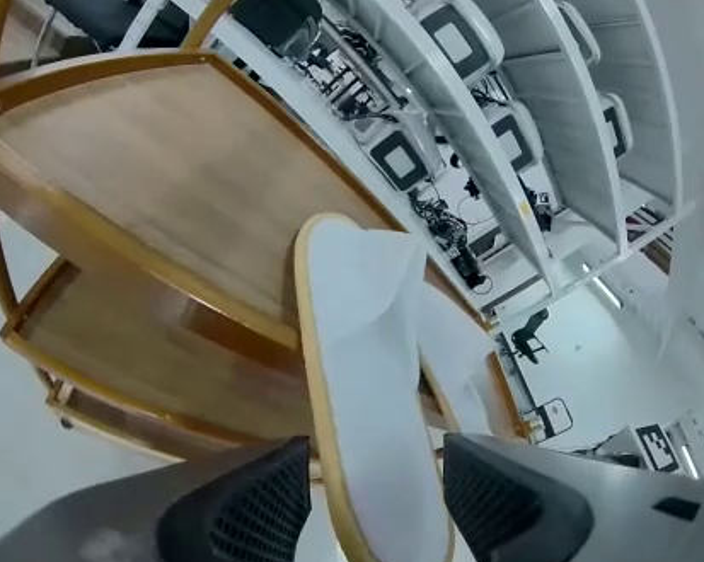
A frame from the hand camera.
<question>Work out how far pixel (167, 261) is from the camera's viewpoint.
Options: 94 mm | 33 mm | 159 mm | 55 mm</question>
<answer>94 mm</answer>
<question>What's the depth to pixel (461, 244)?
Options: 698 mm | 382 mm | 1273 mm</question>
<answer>1273 mm</answer>
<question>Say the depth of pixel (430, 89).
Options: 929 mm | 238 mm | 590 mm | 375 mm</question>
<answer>929 mm</answer>
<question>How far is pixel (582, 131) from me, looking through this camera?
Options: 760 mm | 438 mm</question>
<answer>760 mm</answer>
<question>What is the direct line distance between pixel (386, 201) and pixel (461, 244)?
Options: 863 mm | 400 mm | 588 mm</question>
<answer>588 mm</answer>
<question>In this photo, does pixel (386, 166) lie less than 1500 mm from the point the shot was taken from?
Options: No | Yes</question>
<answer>Yes</answer>
